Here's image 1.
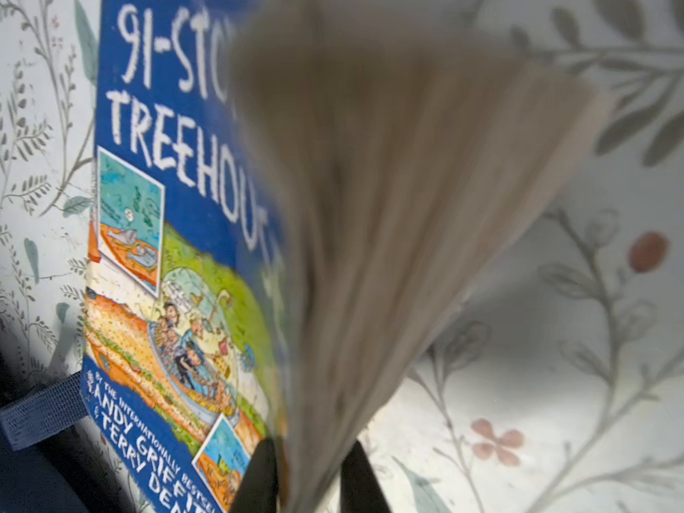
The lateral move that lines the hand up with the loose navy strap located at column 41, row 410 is 169 millimetres to the left.
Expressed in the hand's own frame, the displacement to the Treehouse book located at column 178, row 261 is 45 millimetres to the left, 40 millimetres up and 37 millimetres forward.
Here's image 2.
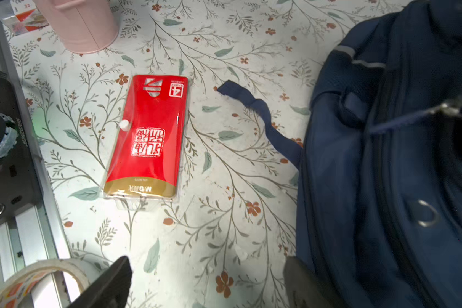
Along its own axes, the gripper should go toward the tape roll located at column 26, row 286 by 167 millimetres to the left and 79 millimetres down.
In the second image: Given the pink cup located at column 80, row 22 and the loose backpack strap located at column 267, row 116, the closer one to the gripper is the loose backpack strap.
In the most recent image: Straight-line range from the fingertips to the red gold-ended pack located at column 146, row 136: 177 millimetres.
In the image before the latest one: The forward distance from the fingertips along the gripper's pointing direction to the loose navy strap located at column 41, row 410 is 87 millimetres.
